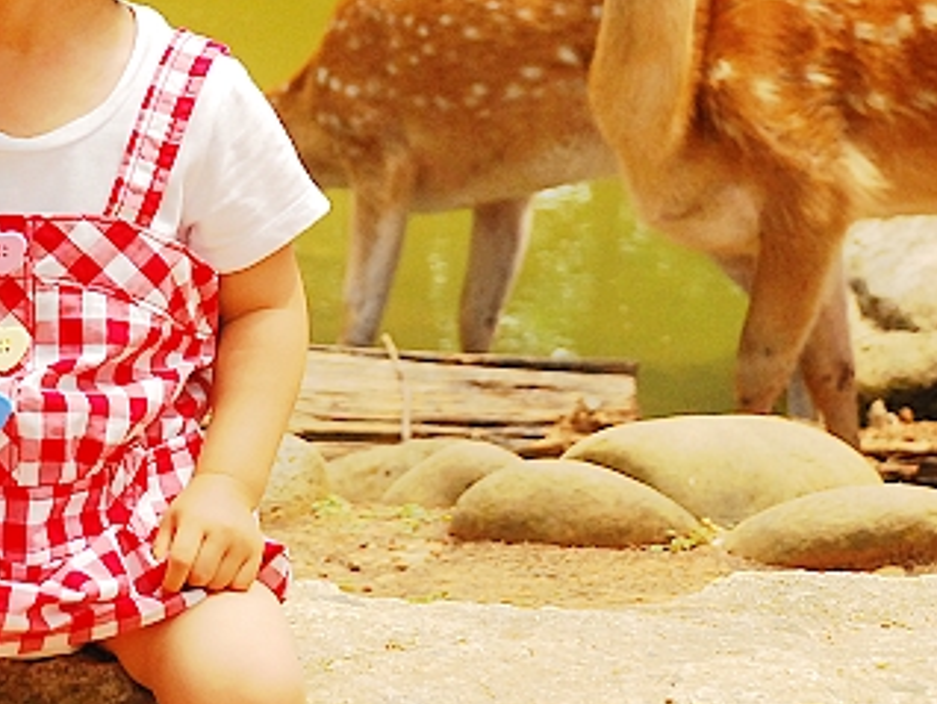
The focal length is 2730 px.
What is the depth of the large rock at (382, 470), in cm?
431.2
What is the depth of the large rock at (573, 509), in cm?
367.8
